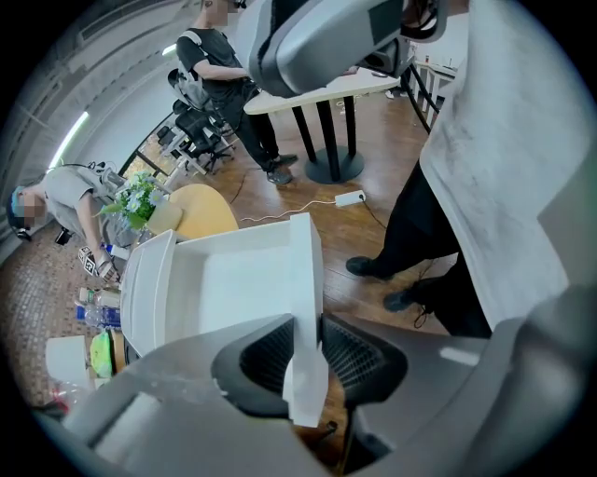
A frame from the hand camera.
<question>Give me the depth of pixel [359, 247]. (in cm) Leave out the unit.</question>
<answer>87.3</answer>
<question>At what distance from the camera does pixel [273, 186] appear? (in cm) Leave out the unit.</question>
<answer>130.9</answer>
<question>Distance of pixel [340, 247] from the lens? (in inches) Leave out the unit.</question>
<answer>35.9</answer>
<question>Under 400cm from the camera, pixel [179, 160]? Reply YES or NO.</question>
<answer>YES</answer>
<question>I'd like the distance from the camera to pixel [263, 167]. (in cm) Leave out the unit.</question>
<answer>117.9</answer>
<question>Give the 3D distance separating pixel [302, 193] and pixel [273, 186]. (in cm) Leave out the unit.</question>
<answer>33.9</answer>
